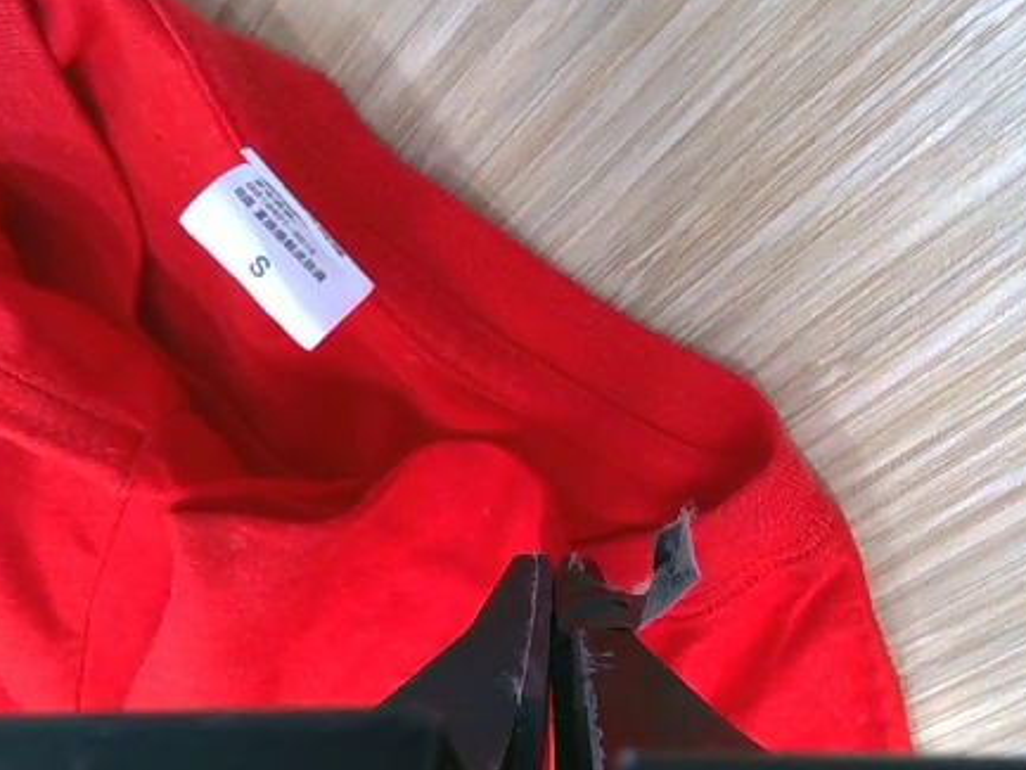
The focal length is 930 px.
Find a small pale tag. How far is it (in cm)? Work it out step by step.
Position in the image: (249, 223)
Edge pixels: (213, 183), (342, 319)
Span in the image = √((342 − 213)² + (319 − 183)²) = 187 px
Physical span ≈ 2.5 cm
Depth = focal length × physical span / span in the image = 930 × 2.5 / 187 = 12.4 cm
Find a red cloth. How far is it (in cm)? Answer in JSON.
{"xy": [55, 347], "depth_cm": 16.1}
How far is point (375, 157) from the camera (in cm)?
15.7
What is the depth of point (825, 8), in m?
0.136
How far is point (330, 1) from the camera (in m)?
0.155
